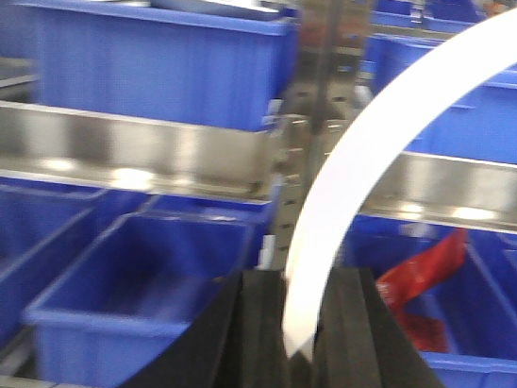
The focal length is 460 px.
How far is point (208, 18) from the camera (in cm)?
60.1
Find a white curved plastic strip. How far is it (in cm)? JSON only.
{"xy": [456, 67], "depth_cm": 8.9}
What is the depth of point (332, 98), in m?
0.738
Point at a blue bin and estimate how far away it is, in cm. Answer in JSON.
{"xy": [139, 286], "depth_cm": 119.1}
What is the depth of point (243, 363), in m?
0.086
